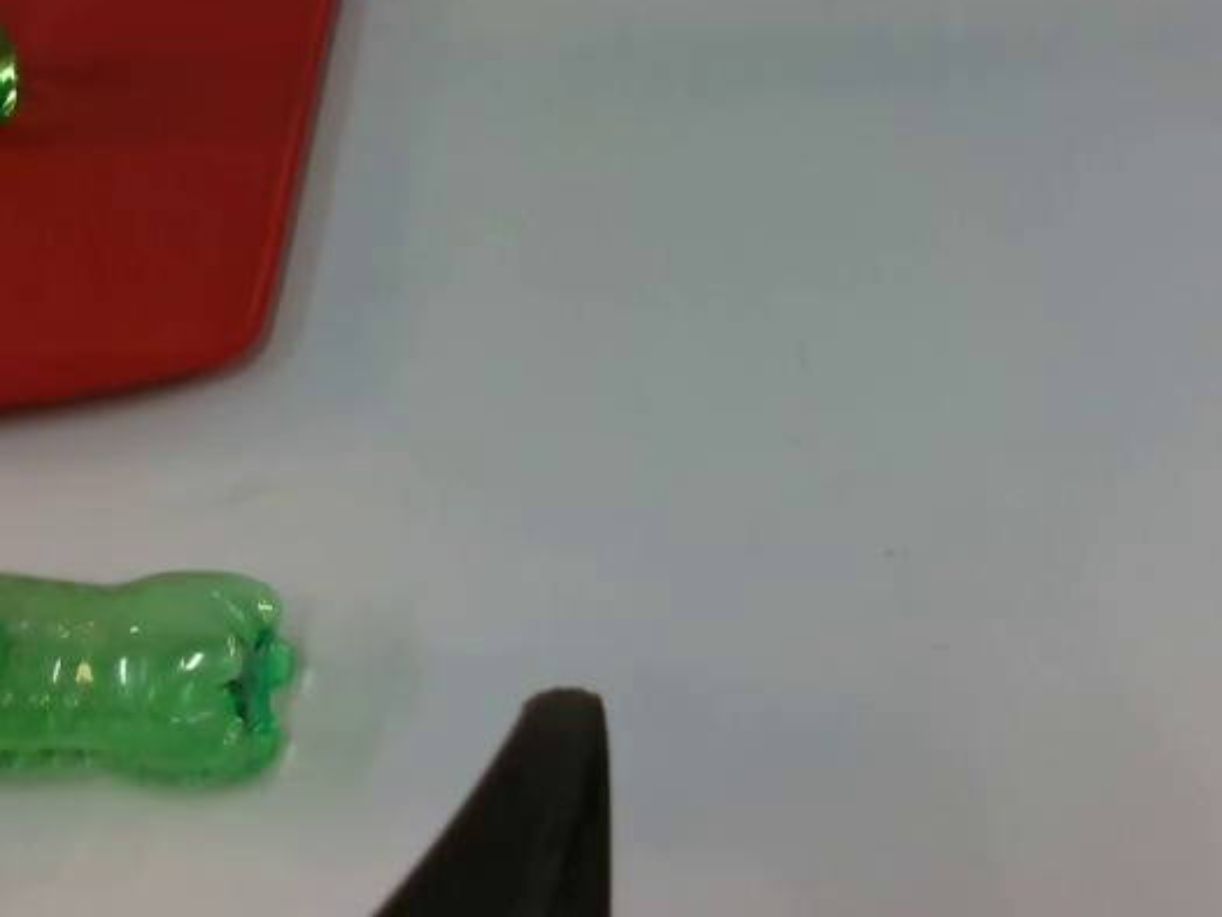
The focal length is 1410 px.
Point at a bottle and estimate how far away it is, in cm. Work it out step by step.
Location: (145, 678)
Opposite edges: (106, 767), (111, 586)
Apparent span = √((111 − 106)² + (767 − 586)²) = 181 px
Physical span ≈ 5.2 cm
Depth = focal length × physical span ÷ apparent span = 1410 × 5.2 ÷ 181 = 40.5 cm
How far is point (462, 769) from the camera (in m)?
0.418
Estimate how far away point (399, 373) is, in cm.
52.0
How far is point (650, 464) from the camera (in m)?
0.488
